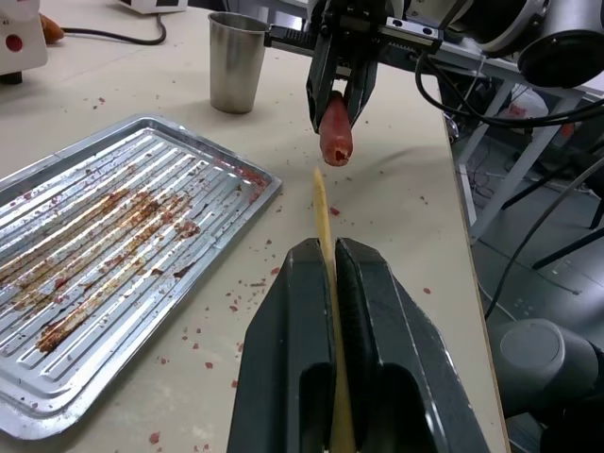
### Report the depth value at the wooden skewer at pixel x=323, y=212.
about 14 centimetres

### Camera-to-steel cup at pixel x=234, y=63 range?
about 36 centimetres

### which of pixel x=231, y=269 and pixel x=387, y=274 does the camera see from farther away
pixel x=231, y=269

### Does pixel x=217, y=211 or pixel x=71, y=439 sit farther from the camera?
pixel x=217, y=211

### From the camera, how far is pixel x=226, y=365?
about 18 centimetres

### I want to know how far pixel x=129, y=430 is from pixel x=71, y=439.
about 2 centimetres

